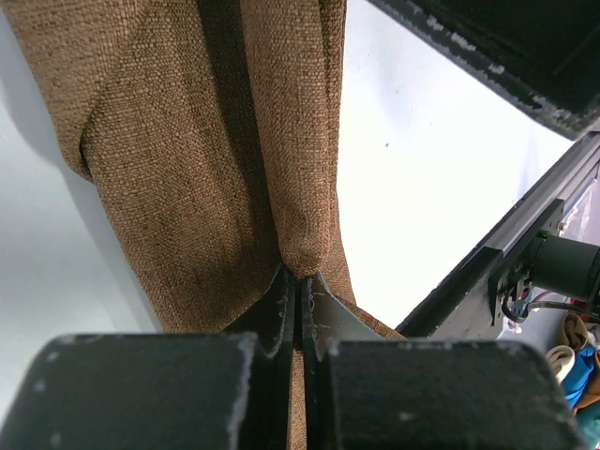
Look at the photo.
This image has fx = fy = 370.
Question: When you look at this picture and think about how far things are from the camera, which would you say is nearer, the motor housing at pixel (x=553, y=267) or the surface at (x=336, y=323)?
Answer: the surface at (x=336, y=323)

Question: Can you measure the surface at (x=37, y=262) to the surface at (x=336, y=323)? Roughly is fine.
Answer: approx. 8 cm

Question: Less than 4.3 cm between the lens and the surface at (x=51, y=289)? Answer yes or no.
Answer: no

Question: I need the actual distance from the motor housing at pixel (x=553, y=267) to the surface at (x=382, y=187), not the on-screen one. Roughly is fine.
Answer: approx. 30 cm

